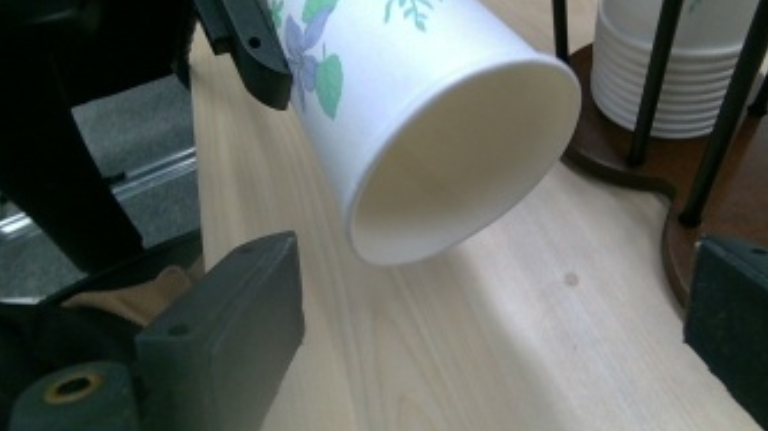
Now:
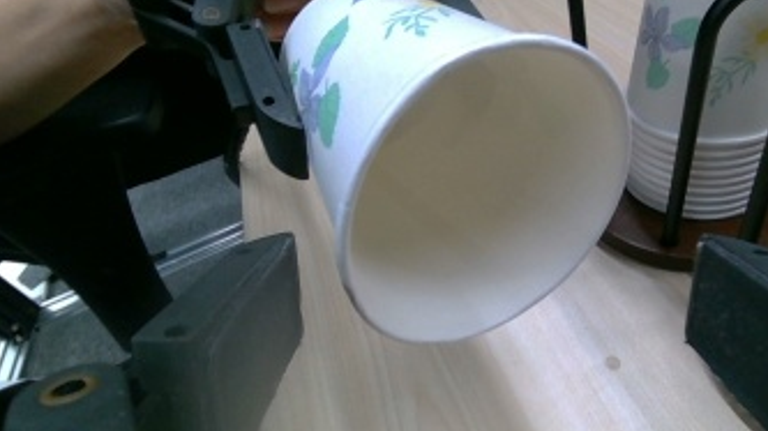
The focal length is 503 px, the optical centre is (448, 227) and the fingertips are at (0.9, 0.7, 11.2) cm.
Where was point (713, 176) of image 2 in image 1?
[685, 91]
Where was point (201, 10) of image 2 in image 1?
out of view
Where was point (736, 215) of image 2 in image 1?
[704, 135]
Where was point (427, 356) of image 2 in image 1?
[386, 273]
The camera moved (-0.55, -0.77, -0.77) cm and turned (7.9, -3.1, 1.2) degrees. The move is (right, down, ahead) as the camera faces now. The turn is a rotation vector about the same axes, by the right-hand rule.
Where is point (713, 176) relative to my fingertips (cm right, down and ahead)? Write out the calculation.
Same point in image 1: (685, 91)
Lens distortion: small
Corrected for the turn = (685, 91) rotated by (-7.9, 3.1, -1.2) degrees = (710, 155)
Parallax in y = 155 − 176 = -21 px
Pixels from centre = 155 − 227 = -72 px
Depth = (focal length × move down − pixels from centre × move ahead) / parallax = (503 × (-0.77) − (-72) × (-0.77)) / (-21) = (-387.31 − 55.44) / (-21) = -442.75 / (-21) = 21.1 cm
Right of the camera = (x − centre x) × depth / focal length = (713 − 448) × 21.1 / 503 = 11.1 cm
Down from the camera = (y − centre y) × depth / focal length = (176 − 227) × 21.1 / 503 = -2.1 cm
Offset = (right, down, depth) − fingertips = (11.1, -2.1, 21.1) − (0.9, 0.7, 11.2) = (10.2, -2.8, 9.9) cm
If I closed now, would that point be between the fingertips? no
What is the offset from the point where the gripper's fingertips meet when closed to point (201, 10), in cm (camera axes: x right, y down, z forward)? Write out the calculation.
Same point in image 1: out of view, so can't triangulate
Depth by eye ≈ 13.6 cm
Right of the camera = (x − centre x) × depth / focal length = (201 − 448) × 13.6 / 503 = -6.7 cm
Down from the camera = (y − centre y) × depth / focal length = (10 − 227) × 13.6 / 503 = -5.9 cm
Offset = (right, down, depth) − fingertips = (-6.7, -5.9, 13.6) − (0.9, 0.7, 11.2) = (-7.6, -6.6, 2.4) cm
If I closed now, would that point be between the fingertips? no
